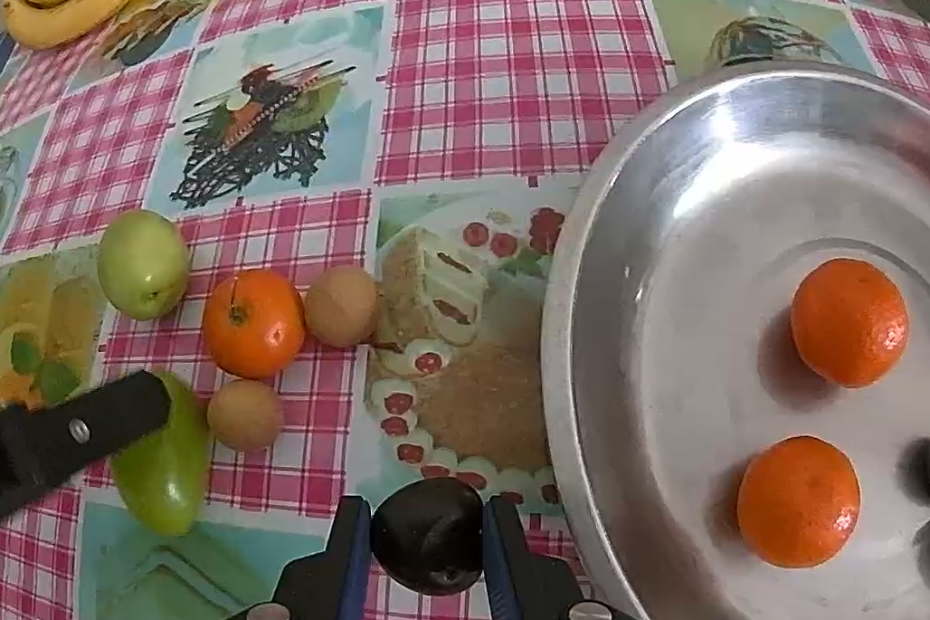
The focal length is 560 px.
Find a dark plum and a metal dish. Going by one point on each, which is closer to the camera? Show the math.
Dark plum: at (427, 534), depth ≈ 12.0 cm
Metal dish: at (694, 183), depth ≈ 17.1 cm
Compare the depths: 12.0 < 17.1
Closer to the camera: dark plum
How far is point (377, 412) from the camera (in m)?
0.185
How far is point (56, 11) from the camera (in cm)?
31.2
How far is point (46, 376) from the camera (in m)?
0.230
